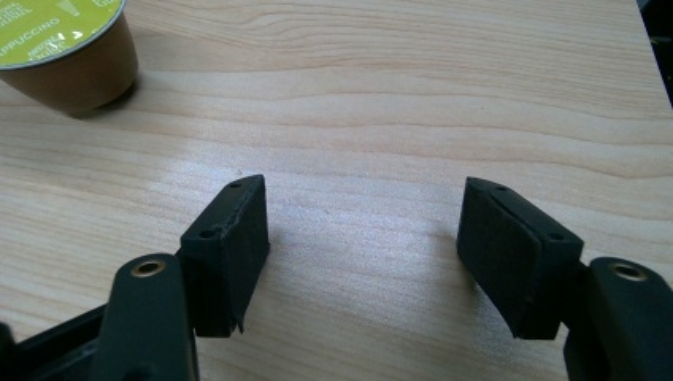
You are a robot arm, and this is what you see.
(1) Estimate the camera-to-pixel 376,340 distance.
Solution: 0.094 metres.
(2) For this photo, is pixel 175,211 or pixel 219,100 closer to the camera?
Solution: Pixel 175,211.
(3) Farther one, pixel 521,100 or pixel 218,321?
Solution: Pixel 521,100.
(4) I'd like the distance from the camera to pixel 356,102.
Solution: 0.135 metres.
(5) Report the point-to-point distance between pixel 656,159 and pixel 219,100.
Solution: 0.163 metres.
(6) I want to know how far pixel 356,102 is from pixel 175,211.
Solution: 0.077 metres.
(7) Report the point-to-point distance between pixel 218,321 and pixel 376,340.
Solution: 0.046 metres.
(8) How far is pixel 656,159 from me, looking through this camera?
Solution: 0.124 metres.
